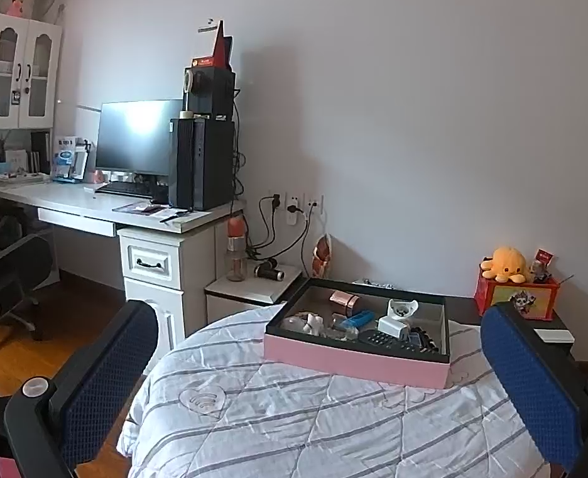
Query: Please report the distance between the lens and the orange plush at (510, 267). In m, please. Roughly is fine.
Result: 1.34 meters
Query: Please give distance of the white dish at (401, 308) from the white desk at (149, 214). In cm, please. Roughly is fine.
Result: 106 centimeters
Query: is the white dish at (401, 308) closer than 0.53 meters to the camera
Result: nope
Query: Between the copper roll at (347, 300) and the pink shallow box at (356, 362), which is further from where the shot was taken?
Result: the copper roll
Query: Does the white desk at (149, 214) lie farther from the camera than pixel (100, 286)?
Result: nope
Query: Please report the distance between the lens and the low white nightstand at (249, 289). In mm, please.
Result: 1539 millimeters
